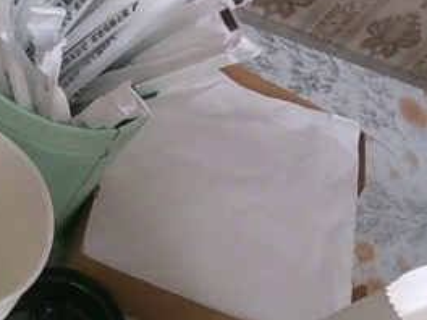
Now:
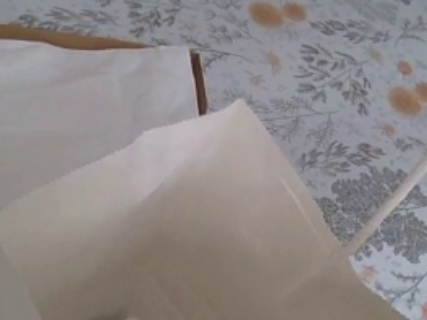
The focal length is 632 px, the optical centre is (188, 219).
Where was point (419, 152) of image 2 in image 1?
out of view
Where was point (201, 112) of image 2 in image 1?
[357, 193]
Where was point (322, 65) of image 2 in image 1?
out of view
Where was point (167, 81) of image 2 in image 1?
[332, 151]
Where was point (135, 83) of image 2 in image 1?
[299, 142]
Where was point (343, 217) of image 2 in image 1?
out of view
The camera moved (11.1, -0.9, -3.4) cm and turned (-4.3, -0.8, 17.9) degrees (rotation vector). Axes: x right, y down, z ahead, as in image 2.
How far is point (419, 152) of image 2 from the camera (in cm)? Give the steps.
Same point in image 1: out of view, so can't triangulate
Depth ≈ 66.7 cm
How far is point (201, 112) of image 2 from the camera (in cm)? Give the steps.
Same point in image 1: (357, 193)
Lens distortion: small
Without the rotation = (357, 193) rotated by (4.3, 0.8, -17.9) degrees = (344, 93)
Disparity in x = 344 − 201 = 143 px
Pixels from centre = 344 − 188 = 156 px
Depth = (focal length × move right − pixels from centre × move ahead) ÷ disparity = (632 × 11.1 − 156 × (-3.4)) ÷ 143 = (7015.2 − (-530.4)) ÷ 143 = 7545.6 ÷ 143 = 52.8 cm
